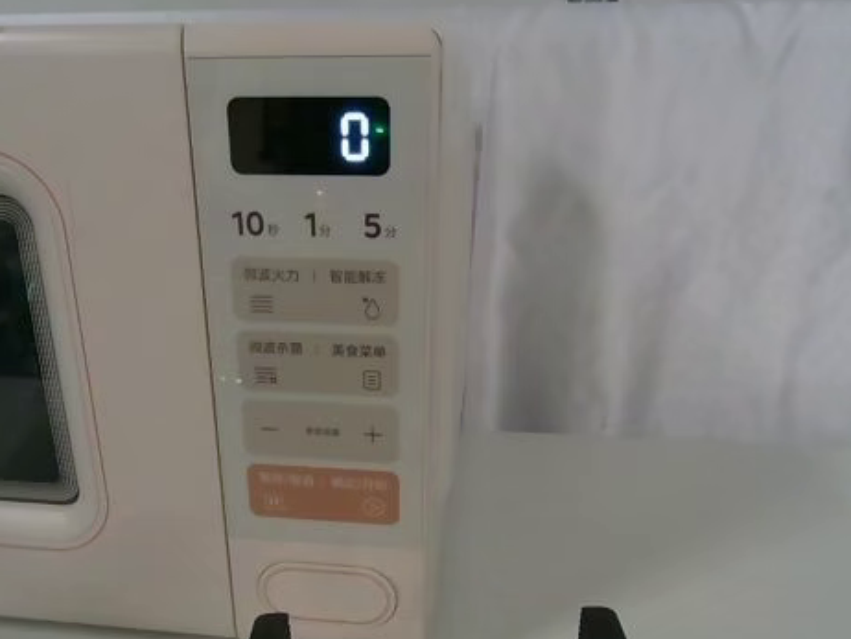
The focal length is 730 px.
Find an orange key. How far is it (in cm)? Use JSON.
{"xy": [325, 494], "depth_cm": 27.9}
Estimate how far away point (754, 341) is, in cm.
58.2
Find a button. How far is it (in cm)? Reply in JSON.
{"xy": [325, 597], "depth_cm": 29.7}
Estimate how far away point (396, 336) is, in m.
0.253
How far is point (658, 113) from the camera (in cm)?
53.5
